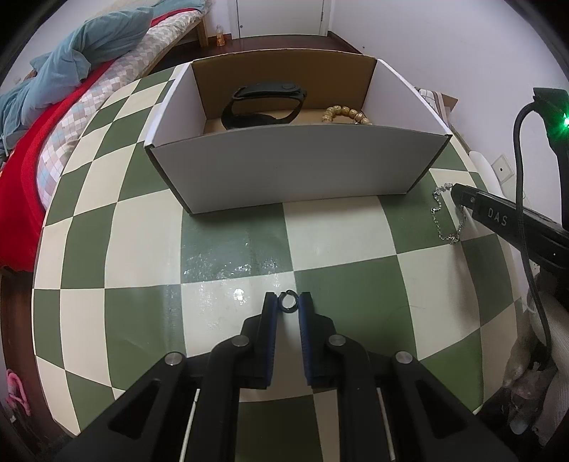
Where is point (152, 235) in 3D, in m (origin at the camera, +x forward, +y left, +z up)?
(0.144, 0.102, 0.004)

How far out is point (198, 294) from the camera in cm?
13.0

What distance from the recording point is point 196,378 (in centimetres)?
6.1

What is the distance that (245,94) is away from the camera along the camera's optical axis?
137 mm

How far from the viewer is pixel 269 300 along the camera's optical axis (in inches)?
4.54

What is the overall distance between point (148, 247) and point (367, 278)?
159 mm

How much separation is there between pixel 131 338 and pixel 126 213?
104 millimetres

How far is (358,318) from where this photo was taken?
0.418 ft

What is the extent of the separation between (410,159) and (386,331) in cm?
11.5

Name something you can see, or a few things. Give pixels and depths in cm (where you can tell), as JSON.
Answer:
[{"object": "small black ring", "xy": [287, 301]}, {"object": "white cardboard box", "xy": [295, 170], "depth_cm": 12.5}, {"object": "green-and-cream checkered table", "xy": [135, 313], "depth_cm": 12.2}, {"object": "black wristband", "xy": [263, 106], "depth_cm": 18.9}, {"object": "wooden bead bracelet", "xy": [346, 113]}]

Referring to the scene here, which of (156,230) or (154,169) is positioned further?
(154,169)

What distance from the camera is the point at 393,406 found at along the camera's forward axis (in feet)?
0.173

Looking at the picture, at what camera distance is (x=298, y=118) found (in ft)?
0.630

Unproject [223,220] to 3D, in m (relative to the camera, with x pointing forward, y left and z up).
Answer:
(0.150, 0.045, 0.015)

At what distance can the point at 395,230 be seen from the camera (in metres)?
0.151

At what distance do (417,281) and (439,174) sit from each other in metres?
0.123

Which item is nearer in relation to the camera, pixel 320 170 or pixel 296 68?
pixel 320 170

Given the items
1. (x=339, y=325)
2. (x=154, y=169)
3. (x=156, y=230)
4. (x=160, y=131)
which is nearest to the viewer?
(x=160, y=131)
